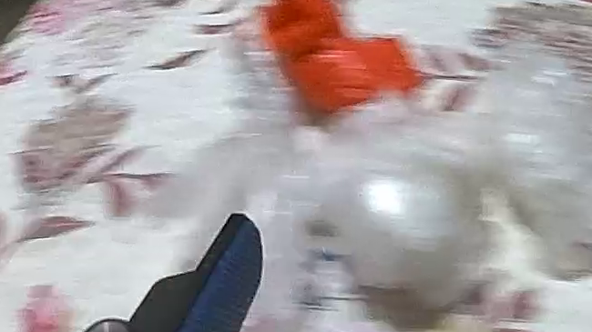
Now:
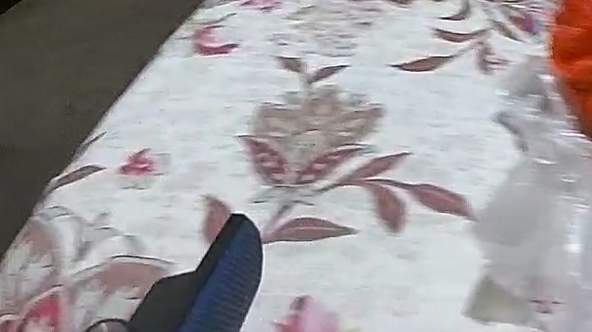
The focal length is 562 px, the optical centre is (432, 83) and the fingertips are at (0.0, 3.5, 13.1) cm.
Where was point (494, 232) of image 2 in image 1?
[198, 209]
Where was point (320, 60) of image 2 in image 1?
[91, 73]
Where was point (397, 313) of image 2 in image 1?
[112, 292]
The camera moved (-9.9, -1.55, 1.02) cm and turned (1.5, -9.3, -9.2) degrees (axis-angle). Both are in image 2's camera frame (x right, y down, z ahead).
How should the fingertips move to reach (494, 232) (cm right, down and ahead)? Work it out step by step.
Match in image 1: (198, 209)
Lens distortion: too large to triangulate
Estimated depth ≈ 23.9 cm
Right of the camera ≈ 2.7 cm
Down from the camera ≈ 6.5 cm
Offset = (right, down, depth) - fingertips = (2.7, 6.5, 23.9) - (0.0, 3.5, 13.1) = (2.7, 3.0, 10.8) cm
Would the fingertips close on that exact spot? no
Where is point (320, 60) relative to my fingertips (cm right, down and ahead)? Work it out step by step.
Match in image 1: (91, 73)
Lens distortion: too large to triangulate
Estimated depth ≈ 34.5 cm
Right of the camera = (x - centre x) × depth / focal length = (320 - 432) × 34.5 / 562 = -6.9 cm
Down from the camera = (y - centre y) × depth / focal length = (60 - 83) × 34.5 / 562 = -1.4 cm
Offset = (right, down, depth) - fingertips = (-6.9, -1.4, 34.5) - (0.0, 3.5, 13.1) = (-6.9, -4.9, 21.4) cm
Would the fingertips close on that exact spot? no
